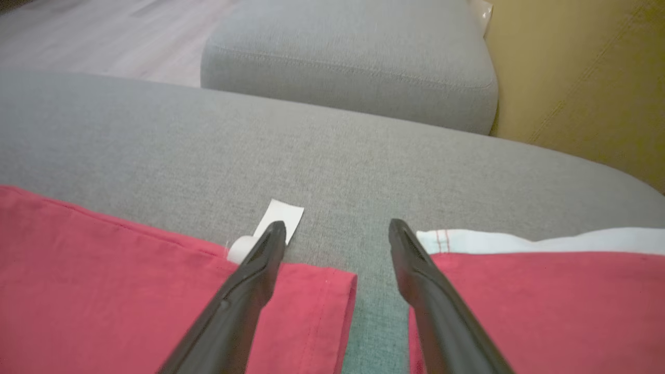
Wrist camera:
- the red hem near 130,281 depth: 14 cm
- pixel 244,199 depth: 19 cm
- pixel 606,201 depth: 23 cm
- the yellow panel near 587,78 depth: 32 cm
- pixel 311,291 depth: 15 cm
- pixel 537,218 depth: 21 cm
